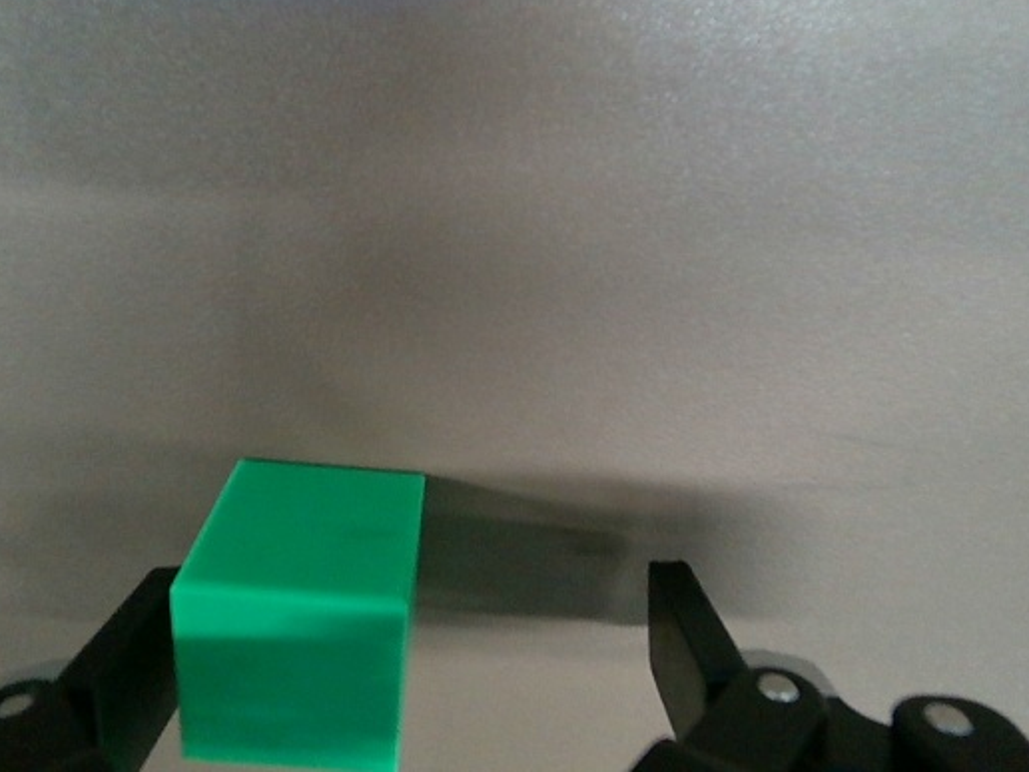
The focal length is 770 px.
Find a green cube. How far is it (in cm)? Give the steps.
Position in the image: (294, 591)
Endpoints: (172, 604), (409, 625)
Size in pixels = √((409 − 172)² + (625 − 604)²) = 238 px
Real size ≈ 3.4 cm
Depth = focal length × real size ÷ size in pixels = 770 × 3.4 ÷ 238 = 11.0 cm
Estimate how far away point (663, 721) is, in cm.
16.0
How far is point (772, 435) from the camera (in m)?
0.136
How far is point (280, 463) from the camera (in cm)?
14.0
